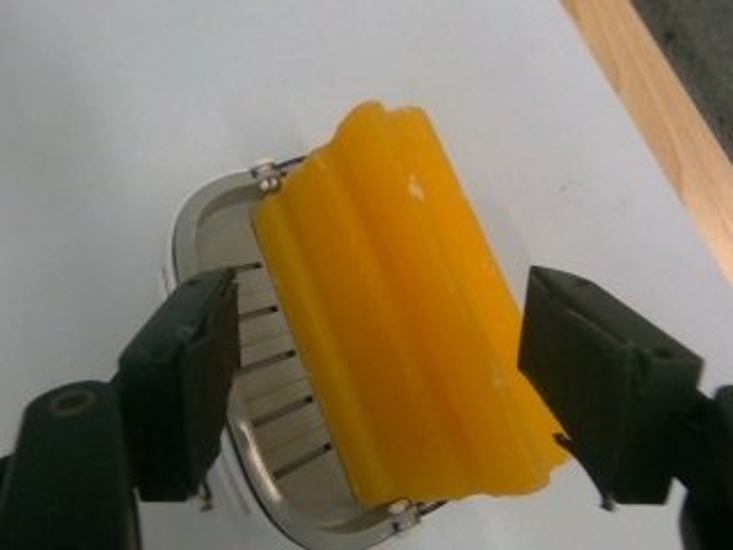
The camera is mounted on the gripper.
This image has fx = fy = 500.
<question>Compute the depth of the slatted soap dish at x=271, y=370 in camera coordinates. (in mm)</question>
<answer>165 mm</answer>
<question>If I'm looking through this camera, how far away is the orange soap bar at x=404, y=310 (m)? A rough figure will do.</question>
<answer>0.14 m</answer>
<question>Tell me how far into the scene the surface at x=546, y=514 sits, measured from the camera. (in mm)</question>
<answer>206 mm</answer>
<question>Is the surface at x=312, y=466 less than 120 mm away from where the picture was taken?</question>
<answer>nope</answer>
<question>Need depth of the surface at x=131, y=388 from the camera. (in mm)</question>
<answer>67 mm</answer>
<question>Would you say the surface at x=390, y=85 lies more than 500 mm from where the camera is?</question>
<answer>nope</answer>
